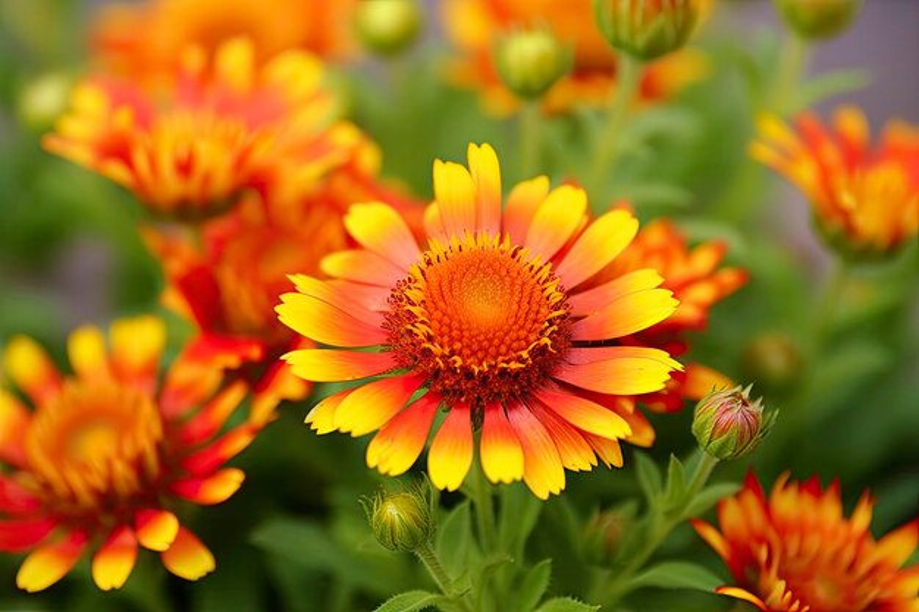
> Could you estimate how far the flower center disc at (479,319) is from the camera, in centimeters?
29.0 centimeters.
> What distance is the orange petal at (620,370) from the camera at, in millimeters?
282 millimeters.
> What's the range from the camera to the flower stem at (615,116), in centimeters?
36.4 centimeters.
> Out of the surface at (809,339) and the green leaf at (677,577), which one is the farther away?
The surface at (809,339).
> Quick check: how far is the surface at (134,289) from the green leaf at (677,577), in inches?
9.0 inches.
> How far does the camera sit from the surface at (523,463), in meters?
0.274 meters.
